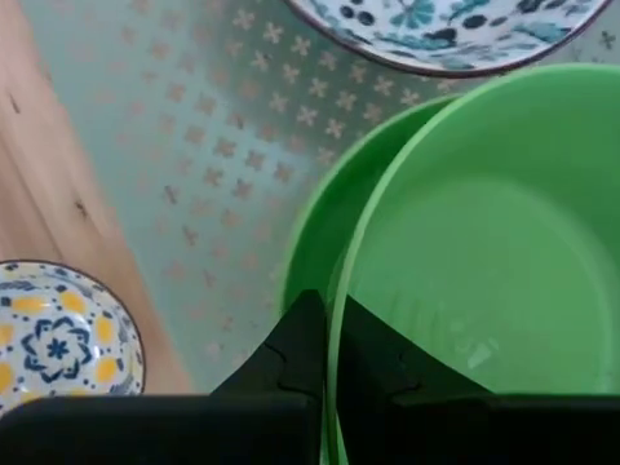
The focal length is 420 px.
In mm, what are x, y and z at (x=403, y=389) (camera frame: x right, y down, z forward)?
(13, 22, 61)

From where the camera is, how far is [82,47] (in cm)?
25.9

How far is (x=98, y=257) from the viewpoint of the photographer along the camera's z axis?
10.35 inches

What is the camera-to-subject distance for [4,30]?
0.25 metres

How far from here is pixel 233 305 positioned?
281 millimetres

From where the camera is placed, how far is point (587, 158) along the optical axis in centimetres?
13.4

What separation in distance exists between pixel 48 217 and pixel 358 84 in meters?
0.23

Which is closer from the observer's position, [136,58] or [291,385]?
[291,385]

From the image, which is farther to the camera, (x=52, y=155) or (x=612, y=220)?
(x=52, y=155)

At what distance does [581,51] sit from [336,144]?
0.685 ft

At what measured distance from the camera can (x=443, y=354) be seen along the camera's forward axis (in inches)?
5.36

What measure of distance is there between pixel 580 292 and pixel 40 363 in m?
0.28

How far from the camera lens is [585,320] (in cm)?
14.8

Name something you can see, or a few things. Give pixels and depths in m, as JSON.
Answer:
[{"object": "plain green bowl", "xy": [514, 246], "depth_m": 0.143}]

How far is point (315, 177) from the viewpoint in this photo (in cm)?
29.2

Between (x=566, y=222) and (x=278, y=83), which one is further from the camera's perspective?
(x=278, y=83)

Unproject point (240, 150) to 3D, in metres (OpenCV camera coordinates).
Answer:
(-0.047, -0.055, 0.281)

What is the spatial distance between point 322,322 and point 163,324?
215 mm
